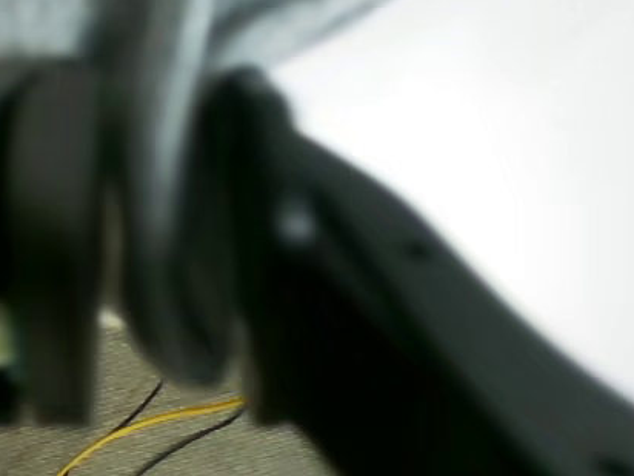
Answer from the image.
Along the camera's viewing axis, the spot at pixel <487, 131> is five inches out.
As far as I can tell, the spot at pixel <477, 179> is five inches from the camera.
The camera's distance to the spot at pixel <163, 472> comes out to thirty-two inches.
